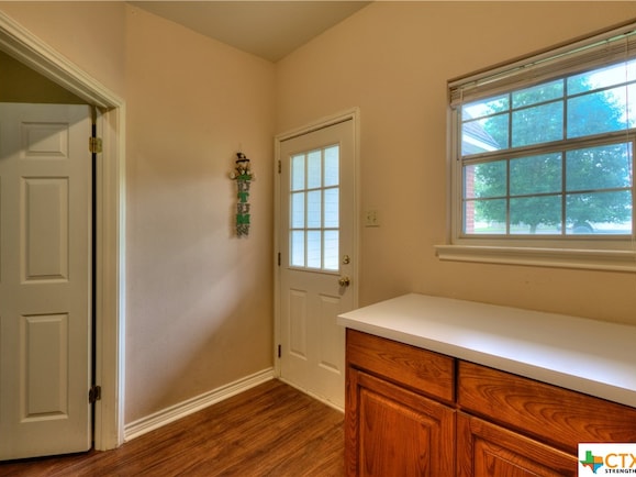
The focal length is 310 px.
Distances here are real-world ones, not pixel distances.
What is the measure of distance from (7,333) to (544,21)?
9.69 feet

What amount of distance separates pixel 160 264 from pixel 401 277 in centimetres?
151

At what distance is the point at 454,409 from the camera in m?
1.00

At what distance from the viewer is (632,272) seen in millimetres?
1132

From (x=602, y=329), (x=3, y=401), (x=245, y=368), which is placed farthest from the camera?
(x=245, y=368)

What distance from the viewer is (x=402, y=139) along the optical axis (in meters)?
1.79

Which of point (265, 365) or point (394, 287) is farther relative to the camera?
point (265, 365)

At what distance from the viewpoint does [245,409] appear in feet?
7.08

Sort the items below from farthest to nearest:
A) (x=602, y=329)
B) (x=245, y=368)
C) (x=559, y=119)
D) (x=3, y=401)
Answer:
(x=245, y=368), (x=3, y=401), (x=559, y=119), (x=602, y=329)

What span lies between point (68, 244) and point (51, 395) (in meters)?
0.82

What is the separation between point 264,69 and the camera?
8.37 feet

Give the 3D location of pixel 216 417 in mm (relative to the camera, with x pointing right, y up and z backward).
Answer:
(-664, -1178, -2081)

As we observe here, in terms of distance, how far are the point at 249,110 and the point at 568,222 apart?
2173 millimetres

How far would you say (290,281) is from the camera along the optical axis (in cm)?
248

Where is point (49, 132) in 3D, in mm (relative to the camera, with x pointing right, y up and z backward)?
(-1427, 566, -1703)

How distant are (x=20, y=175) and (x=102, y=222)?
437 millimetres

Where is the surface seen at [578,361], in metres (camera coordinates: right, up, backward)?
(0.72, -0.34, -0.84)

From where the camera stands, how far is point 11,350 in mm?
1656

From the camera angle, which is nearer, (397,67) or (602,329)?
(602,329)

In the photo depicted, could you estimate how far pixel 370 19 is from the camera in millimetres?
1933

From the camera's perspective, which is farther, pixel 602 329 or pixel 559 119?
pixel 559 119

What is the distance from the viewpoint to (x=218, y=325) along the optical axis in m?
2.30

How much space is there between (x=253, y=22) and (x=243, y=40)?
216 mm
